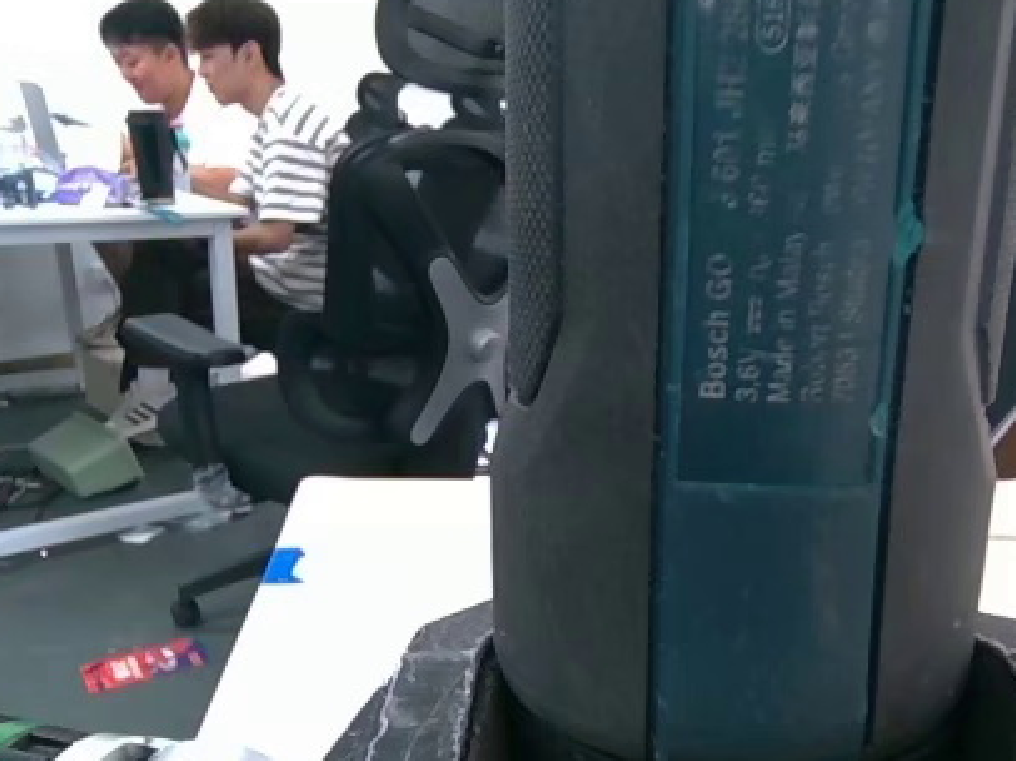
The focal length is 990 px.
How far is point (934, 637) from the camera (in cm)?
6.9
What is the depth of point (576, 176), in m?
0.061
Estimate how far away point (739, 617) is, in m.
0.064
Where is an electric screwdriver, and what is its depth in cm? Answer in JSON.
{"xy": [744, 461], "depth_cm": 6.1}
